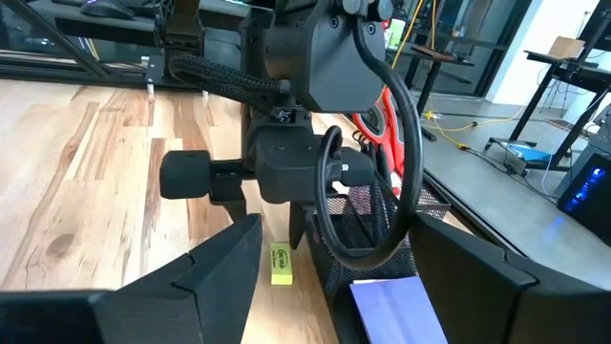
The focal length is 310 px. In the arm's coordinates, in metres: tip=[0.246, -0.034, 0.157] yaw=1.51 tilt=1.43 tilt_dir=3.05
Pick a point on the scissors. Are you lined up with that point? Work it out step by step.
Scissors: at (372, 134)
Going straight down, the gripper lands: below the picture
Offset right in the picture ≈ 0.055 m
Offset up in the picture ≈ 0.194 m
Picture right, in the arm's axes = (cos(yaw), sin(yaw)) = (cos(1.51), sin(1.51)) = (0.061, 0.998)
Picture up, in the arm's axes = (-sin(yaw), cos(yaw)) = (-0.998, 0.061)
Move = offset right * picture right + offset up * picture up = 0.055 * (0.061, 0.998) + 0.194 * (-0.998, 0.061) = (-0.190, 0.067) m
Goal = tip + move = (0.246, -0.034) + (-0.190, 0.067) = (0.056, 0.033) m
Distance to move = sqrt((-0.190)^2 + 0.067^2) = 0.201 m
Lined up (within 0.02 m)? 0.201 >= 0.02, so no
